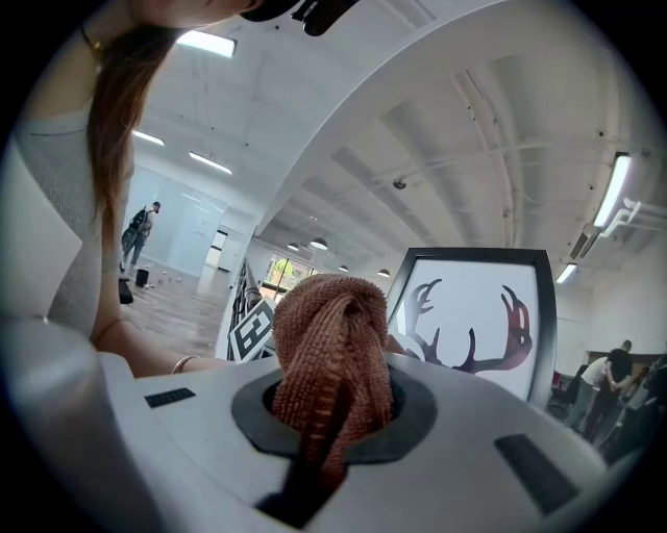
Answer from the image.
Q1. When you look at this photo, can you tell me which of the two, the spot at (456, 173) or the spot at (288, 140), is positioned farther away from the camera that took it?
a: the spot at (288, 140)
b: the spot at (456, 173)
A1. a

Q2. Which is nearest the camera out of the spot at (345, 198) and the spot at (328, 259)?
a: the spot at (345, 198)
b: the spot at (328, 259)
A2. a

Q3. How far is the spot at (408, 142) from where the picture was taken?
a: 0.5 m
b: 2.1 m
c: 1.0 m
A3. b

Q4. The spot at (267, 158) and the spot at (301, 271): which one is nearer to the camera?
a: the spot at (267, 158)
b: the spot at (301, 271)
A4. a

